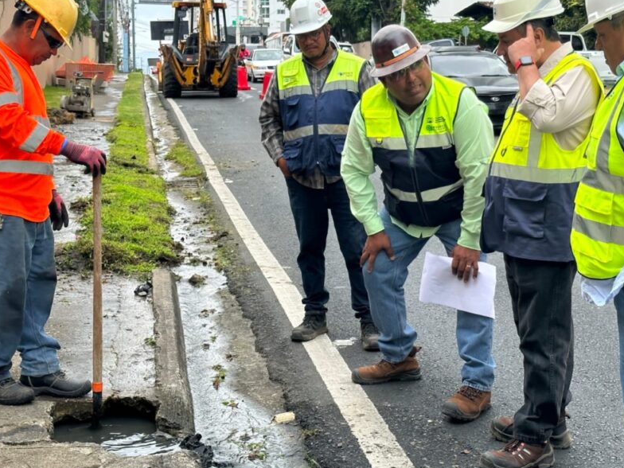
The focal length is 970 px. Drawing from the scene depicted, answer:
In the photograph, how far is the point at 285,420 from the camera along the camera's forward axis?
4832mm

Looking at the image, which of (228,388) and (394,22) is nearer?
(228,388)

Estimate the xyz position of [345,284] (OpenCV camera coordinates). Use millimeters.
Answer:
(254, 388, 7430)

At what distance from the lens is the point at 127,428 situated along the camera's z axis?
191 inches

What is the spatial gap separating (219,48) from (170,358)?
73.4ft

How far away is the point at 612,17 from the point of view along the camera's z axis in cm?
291

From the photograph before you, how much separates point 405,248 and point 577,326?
170 cm

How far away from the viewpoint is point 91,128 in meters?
17.6

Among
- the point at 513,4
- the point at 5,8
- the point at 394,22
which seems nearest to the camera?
the point at 513,4

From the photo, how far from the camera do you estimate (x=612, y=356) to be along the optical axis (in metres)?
5.57

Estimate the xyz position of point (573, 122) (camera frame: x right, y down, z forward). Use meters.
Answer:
(1.00, -0.43, 3.68)

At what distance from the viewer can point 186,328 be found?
649cm

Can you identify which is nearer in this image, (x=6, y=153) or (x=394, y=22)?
(x=6, y=153)

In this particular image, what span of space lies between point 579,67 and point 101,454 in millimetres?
2527

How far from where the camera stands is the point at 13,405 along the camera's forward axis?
4.73 m

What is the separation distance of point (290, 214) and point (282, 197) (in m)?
0.96

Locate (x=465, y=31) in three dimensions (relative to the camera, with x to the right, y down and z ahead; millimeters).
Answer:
(5872, -7764, 36833)

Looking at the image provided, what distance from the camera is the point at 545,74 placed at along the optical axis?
12.4 feet

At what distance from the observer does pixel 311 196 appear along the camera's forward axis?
239 inches

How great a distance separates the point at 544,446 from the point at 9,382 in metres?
2.57

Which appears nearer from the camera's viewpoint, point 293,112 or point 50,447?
point 50,447

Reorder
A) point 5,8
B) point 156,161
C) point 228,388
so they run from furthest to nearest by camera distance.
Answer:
point 5,8 → point 156,161 → point 228,388

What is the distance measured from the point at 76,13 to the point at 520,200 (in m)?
2.32
